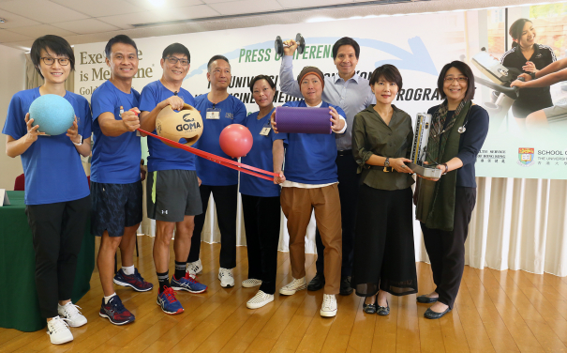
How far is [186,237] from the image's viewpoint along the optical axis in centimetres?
265

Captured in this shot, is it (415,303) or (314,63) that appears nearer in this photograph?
(415,303)

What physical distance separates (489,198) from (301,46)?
7.77 feet

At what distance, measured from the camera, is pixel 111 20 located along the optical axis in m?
4.20

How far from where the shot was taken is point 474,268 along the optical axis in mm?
3502

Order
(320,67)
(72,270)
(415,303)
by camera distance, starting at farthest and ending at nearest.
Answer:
(320,67) > (415,303) > (72,270)

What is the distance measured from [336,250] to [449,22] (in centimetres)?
243

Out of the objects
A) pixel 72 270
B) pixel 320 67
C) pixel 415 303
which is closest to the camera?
pixel 72 270

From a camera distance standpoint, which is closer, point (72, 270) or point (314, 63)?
point (72, 270)

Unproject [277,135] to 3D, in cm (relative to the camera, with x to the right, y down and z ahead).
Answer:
(-4, -28, 244)

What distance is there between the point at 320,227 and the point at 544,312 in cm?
173

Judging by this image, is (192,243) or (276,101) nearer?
(192,243)

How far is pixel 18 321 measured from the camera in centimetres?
215

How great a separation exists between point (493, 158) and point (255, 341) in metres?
2.64

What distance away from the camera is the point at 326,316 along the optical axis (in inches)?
93.1

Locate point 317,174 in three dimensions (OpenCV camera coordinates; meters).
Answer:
(0.23, -0.02, 2.38)

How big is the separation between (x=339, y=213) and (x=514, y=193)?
2117 mm

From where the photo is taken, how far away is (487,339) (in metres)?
2.14

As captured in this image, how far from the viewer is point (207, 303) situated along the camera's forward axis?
8.43ft

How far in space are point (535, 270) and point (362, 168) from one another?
2311 mm

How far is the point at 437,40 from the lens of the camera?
3326 mm

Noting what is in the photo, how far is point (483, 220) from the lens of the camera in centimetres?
351

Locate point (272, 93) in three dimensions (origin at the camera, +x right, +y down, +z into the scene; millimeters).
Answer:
(-86, -631, 2693)
